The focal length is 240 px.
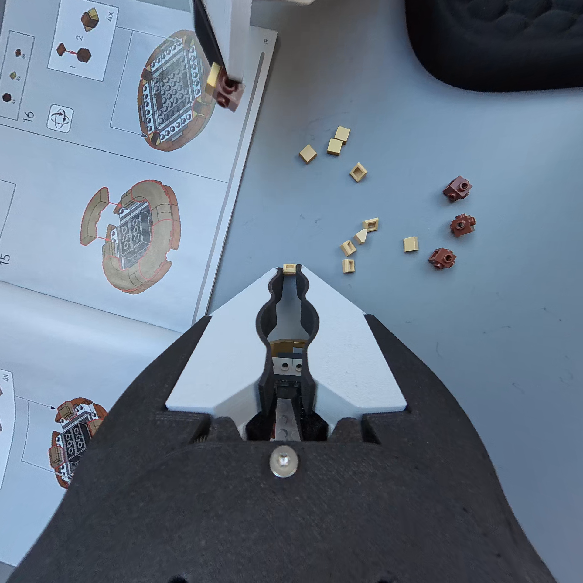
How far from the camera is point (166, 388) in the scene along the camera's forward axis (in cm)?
6.9

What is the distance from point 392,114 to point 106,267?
0.205m

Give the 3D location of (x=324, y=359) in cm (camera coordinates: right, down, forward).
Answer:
(1.0, 2.2, 7.7)

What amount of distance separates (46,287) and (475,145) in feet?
0.940

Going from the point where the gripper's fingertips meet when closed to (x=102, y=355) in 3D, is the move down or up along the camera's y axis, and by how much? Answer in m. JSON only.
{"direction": "down", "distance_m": 0.054}

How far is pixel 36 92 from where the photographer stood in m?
0.160

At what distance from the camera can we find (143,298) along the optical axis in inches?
6.27

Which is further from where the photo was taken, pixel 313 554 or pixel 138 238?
pixel 138 238

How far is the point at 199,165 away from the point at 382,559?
0.605ft

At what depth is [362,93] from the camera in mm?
150

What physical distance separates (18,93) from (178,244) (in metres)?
0.145

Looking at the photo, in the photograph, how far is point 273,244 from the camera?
156 millimetres

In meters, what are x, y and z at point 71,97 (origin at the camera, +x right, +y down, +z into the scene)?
(-0.143, -0.126, 0.159)

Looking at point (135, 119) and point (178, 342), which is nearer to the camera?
point (178, 342)

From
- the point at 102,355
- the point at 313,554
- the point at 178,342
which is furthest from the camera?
the point at 102,355

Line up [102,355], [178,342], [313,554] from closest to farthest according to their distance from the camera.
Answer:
[313,554] → [178,342] → [102,355]

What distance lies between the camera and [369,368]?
0.074 m

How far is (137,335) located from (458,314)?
199 millimetres

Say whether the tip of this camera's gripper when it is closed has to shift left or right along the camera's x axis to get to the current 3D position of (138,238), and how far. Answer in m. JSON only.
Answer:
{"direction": "left", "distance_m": 0.098}

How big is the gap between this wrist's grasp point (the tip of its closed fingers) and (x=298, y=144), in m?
0.078

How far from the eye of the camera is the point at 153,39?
0.508 feet

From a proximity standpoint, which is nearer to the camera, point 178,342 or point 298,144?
point 178,342

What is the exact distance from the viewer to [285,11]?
0.151m

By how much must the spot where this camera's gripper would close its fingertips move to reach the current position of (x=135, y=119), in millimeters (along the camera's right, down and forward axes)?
(-100, -96, 4)

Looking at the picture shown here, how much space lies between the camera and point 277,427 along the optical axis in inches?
5.59

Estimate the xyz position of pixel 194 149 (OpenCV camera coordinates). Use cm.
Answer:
(-6.2, -9.0, 15.6)

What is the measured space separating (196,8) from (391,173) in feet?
0.388
